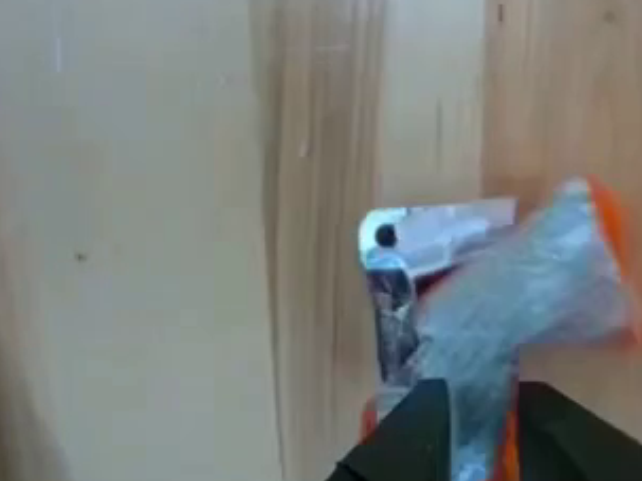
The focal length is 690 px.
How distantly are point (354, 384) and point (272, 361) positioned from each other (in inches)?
0.71

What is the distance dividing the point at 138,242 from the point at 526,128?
0.079m

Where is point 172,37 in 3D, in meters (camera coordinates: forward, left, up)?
(0.129, 0.025, 0.036)

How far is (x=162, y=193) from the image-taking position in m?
0.135

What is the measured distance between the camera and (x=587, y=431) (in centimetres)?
8.0

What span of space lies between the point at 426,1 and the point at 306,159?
0.037 metres

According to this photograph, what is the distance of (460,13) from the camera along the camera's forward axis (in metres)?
0.131

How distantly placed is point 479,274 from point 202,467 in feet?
0.239

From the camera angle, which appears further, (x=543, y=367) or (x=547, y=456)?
(x=543, y=367)

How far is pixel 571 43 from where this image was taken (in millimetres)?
133

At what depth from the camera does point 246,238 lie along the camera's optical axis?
0.451 ft

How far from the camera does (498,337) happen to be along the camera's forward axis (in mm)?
115

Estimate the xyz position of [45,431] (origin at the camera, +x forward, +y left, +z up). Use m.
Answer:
(0.143, 0.054, -0.038)

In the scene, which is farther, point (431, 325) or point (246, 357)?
point (246, 357)

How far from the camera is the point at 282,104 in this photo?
132 mm

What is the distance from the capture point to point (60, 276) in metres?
0.137

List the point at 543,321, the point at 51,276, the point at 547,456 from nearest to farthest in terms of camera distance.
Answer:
the point at 547,456 < the point at 543,321 < the point at 51,276

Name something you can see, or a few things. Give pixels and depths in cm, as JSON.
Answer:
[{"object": "orange-wrapped candy", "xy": [513, 306], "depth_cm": 11.6}]
